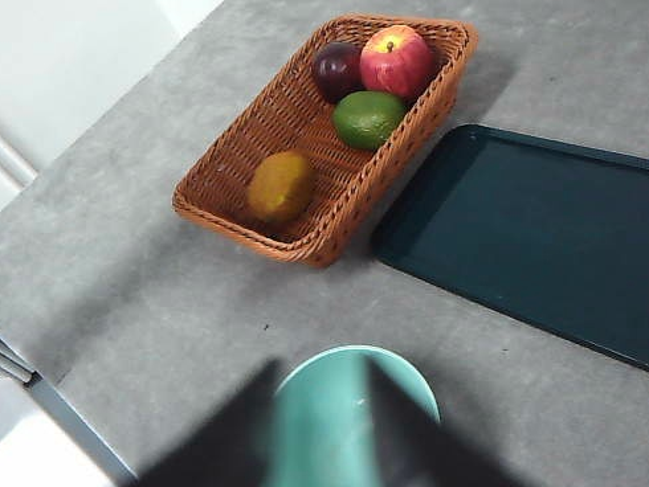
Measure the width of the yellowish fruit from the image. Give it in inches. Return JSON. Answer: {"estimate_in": 2.3}
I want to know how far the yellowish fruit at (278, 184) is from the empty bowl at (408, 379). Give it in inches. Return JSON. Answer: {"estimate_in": 8.8}
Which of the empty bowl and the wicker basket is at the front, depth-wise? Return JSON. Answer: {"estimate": "empty bowl"}
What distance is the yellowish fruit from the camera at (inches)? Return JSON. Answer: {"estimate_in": 21.0}
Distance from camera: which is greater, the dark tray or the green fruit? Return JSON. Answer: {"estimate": "green fruit"}
